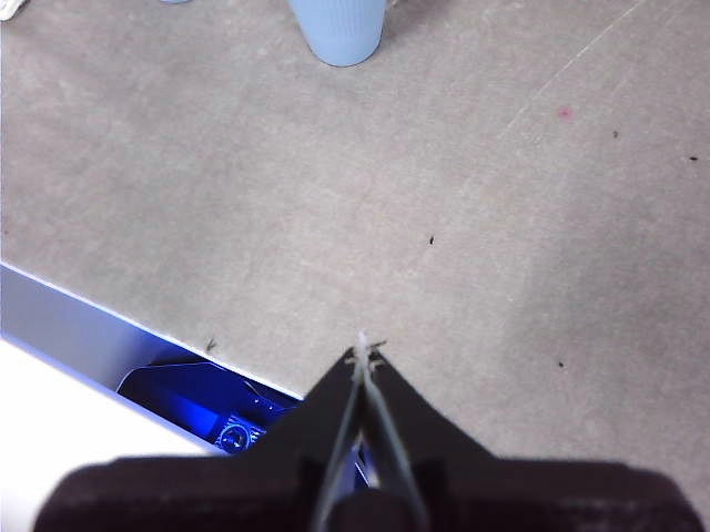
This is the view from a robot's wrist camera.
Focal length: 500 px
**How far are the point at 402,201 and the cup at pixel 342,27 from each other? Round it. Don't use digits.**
twelve centimetres

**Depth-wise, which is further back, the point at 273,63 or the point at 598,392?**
the point at 273,63

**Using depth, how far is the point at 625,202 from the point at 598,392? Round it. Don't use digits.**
thirteen centimetres

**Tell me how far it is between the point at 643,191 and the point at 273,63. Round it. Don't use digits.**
twenty-eight centimetres

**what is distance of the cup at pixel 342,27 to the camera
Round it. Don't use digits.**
thirty-two centimetres

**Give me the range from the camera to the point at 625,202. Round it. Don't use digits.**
thirty-four centimetres

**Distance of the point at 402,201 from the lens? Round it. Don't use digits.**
thirty-five centimetres

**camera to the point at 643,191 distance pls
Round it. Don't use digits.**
thirty-four centimetres

